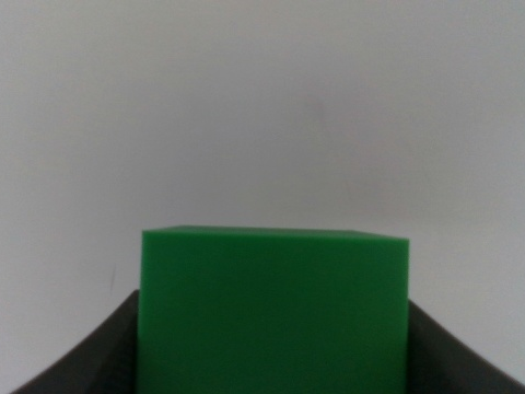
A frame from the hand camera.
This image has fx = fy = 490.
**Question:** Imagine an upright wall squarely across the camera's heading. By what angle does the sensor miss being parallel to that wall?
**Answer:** 87°

